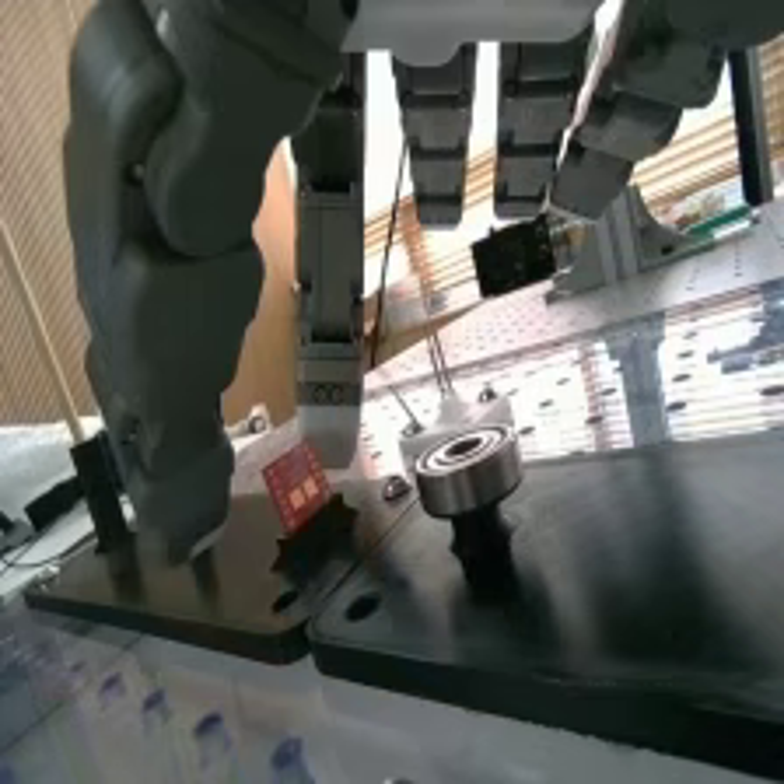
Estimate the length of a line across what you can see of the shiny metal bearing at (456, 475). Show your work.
True size ≈ 2.1 cm
Edges: (420, 488), (516, 455)
Size in the image = √((516 − 420)² + (488 − 455)²) = 102 px
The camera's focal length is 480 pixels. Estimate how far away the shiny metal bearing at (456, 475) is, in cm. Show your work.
Depth = focal length × true size ÷ size in the image = 480 × 2.1 ÷ 102 = 9.9 cm
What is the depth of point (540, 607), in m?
0.082
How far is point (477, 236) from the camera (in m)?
2.923
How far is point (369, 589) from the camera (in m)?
0.108
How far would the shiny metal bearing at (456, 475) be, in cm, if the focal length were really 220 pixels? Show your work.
Depth = focal length × true size ÷ size in the image = 220 × 2.1 ÷ 102 = 4.5 cm
